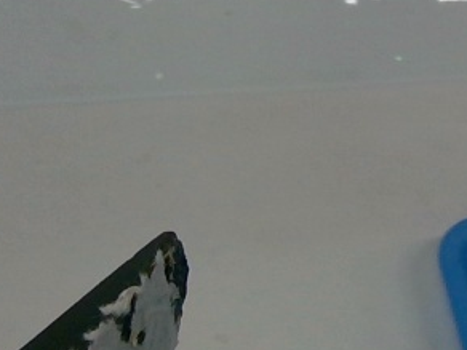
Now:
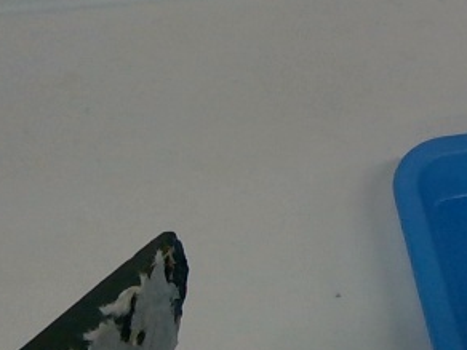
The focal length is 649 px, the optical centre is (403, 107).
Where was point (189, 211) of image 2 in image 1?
[248, 278]
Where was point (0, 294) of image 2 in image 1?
hidden
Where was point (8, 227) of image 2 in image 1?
[83, 285]
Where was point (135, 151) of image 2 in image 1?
[198, 223]
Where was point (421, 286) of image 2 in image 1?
[466, 344]
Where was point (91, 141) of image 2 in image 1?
[160, 213]
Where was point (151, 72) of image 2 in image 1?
[214, 156]
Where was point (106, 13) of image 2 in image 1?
[175, 105]
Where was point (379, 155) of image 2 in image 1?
[423, 234]
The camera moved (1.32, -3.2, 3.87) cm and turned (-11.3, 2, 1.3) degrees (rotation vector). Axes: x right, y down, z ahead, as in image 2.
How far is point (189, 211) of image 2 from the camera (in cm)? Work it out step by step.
Match in image 1: (248, 278)
Lens distortion: small
Without the rotation = (248, 278) rotated by (11.3, -2, -1.3) degrees = (232, 151)
Shift in y = 151 - 211 = -60 px
Pixels from centre = 151 - 107 = 44 px
Depth = (focal length * move down - pixels from centre * move ahead) / shift = (649 * (-3.2) - 44 * 3.87) / (-60) = (-2076.8 - 170.28) / (-60) = -2247.08 / (-60) = 37.5 cm
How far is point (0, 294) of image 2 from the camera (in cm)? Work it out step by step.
Match in image 1: hidden, so can't triangulate
Estimated depth: about 32.8 cm
